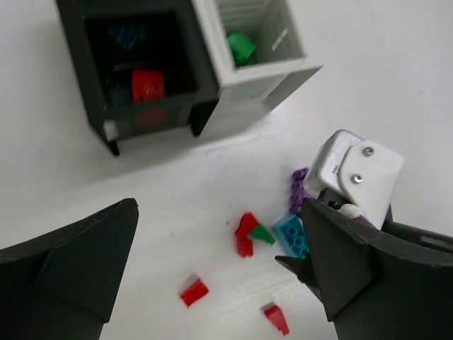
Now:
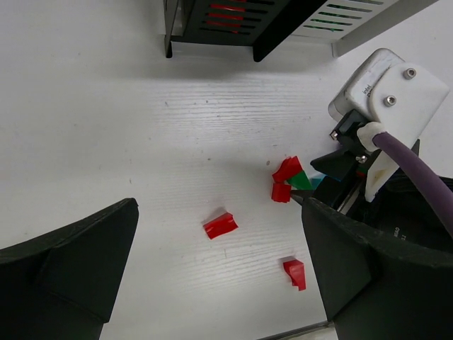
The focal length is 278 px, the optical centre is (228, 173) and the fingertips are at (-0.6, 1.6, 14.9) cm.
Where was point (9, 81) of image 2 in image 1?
out of view
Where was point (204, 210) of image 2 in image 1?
[177, 281]
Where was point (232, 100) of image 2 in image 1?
[181, 177]
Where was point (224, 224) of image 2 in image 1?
[198, 290]
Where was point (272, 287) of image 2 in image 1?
[259, 336]
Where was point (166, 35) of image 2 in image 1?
[106, 142]
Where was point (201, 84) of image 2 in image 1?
[151, 171]
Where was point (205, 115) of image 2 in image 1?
[160, 197]
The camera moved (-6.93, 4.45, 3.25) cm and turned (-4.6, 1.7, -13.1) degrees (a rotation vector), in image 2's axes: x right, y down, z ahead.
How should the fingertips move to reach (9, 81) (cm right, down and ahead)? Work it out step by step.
Match in image 1: out of view, so can't triangulate
Depth ≈ 25.1 cm
Right of the camera ≈ -20.1 cm
Down from the camera ≈ -8.5 cm
From the fingertips = (right, down, depth) - fingertips = (-20.1, -8.5, 25.1) - (-0.6, 1.6, 14.9) = (-19.5, -10.1, 10.2) cm
Would the fingertips close on that exact spot? no
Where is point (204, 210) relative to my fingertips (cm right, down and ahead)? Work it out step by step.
Match in image 1: (177, 281)
Lens distortion: small
With the camera's turn undone = (177, 281) rotated by (4.6, -1.7, 13.1) degrees = (150, 242)
Parallax in x = 150 - 204 = -54 px
Pixels from centre = 150 - 228 = -78 px
Depth = (focal length * move right - pixels from centre * move ahead) / parallax = (278 * (-6.93) - (-78) * 3.25) / (-54) = (-1926.54 - (-253.5)) / (-54) = -1673.04 / (-54) = 31.0 cm
Right of the camera ≈ -2.6 cm
Down from the camera ≈ 4.0 cm
From the fingertips = (right, down, depth) - fingertips = (-2.6, 4.0, 31.0) - (-0.6, 1.6, 14.9) = (-2.0, 2.4, 16.1) cm
Would the fingertips close on that exact spot? no
